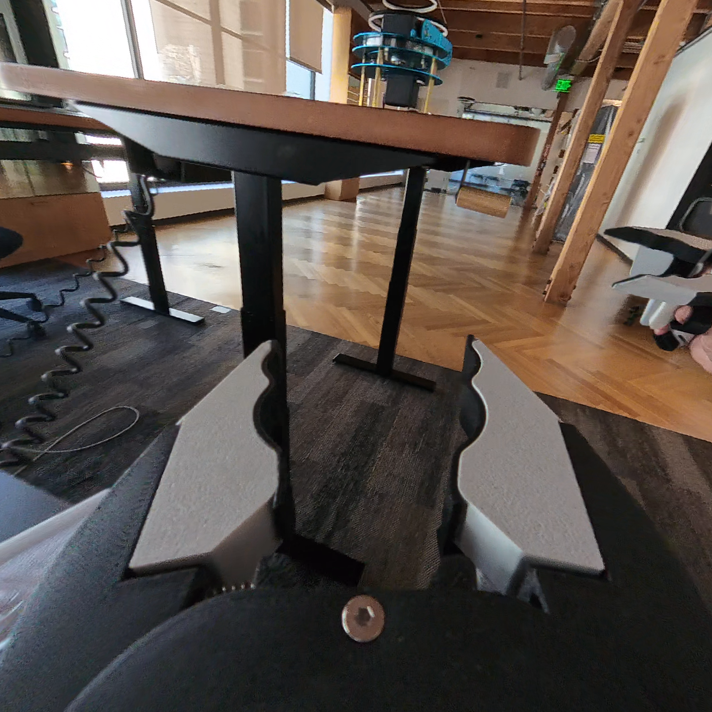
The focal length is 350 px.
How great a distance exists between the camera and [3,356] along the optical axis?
5.617 ft

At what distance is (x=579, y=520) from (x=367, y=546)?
1131 mm

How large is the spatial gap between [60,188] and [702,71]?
7.628 m

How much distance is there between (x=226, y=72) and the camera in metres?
4.465

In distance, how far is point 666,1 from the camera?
7.257 feet

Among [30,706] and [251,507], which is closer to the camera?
[30,706]

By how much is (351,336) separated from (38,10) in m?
2.833

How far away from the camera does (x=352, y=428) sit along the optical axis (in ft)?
4.917

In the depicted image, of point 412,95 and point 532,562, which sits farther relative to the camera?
point 412,95

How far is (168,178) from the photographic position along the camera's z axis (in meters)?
0.711

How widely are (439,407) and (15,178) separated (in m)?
3.126

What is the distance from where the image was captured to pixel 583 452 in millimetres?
77

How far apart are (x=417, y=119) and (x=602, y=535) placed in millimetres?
411

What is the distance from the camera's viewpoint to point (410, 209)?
1.460 metres

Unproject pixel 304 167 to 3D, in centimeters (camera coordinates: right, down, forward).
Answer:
(-6.4, -24.3, 47.5)

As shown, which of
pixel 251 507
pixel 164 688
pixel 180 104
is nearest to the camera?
pixel 164 688

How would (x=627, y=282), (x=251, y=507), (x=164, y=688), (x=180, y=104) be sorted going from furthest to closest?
1. (x=180, y=104)
2. (x=627, y=282)
3. (x=251, y=507)
4. (x=164, y=688)

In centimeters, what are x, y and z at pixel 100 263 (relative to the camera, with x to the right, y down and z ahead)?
(-192.6, -69.4, 285.7)

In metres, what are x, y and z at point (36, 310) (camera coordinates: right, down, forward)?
(-1.795, -0.250, 2.129)

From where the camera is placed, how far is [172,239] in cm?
363.9

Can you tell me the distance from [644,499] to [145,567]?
1.760m

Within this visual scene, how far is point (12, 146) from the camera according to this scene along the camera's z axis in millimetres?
1176
